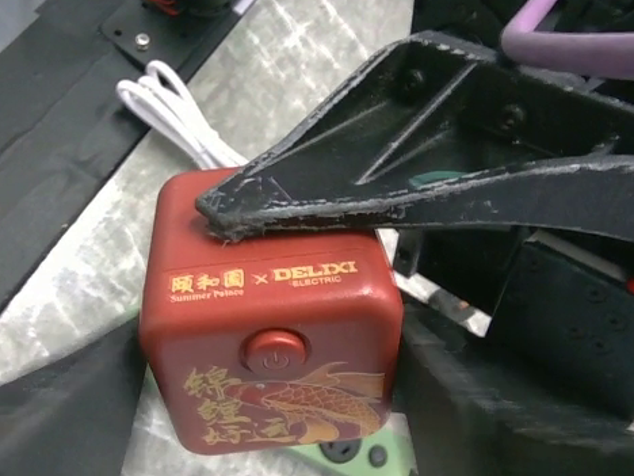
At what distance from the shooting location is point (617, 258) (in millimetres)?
153

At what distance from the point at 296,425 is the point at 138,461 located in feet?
0.91

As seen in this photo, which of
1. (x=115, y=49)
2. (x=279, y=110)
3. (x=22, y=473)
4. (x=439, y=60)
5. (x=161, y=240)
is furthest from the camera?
(x=279, y=110)

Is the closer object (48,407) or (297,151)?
(48,407)

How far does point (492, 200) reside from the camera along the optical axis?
0.12 metres

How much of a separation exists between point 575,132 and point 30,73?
0.41m

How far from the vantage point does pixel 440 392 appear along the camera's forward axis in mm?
101

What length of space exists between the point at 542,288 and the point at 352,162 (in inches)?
2.97

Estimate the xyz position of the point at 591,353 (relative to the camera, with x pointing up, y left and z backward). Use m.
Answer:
(-0.034, -0.082, -0.161)

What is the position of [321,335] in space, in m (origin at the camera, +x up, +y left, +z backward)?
(-0.021, -0.001, -0.112)

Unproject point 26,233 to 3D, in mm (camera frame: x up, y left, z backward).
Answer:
(3, 207, -367)

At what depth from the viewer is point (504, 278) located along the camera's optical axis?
17.3 cm

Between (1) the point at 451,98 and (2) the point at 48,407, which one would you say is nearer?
(2) the point at 48,407

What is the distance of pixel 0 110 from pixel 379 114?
1.153 feet

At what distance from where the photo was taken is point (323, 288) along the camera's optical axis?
4.34 inches

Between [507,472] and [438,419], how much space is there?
0.03 metres

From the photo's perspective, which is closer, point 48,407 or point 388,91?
point 48,407

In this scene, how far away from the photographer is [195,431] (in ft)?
0.42

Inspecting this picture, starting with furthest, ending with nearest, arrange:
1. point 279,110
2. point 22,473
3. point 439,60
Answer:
point 279,110 > point 439,60 > point 22,473

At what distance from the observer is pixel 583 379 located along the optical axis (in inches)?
6.58

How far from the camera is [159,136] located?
0.44 meters

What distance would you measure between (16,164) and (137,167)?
0.09 metres

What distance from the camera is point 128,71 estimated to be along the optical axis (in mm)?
442
